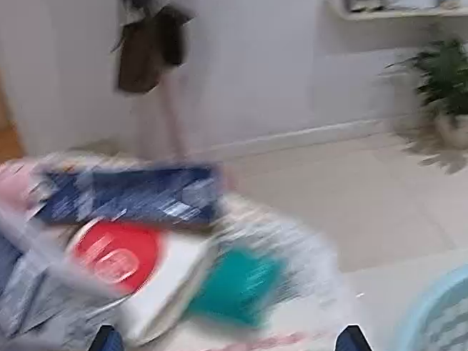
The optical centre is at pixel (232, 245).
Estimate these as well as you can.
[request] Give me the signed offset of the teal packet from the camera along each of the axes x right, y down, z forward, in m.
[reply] [0.006, 0.030, 0.250]
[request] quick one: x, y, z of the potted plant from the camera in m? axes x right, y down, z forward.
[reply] [0.890, -0.569, 1.517]
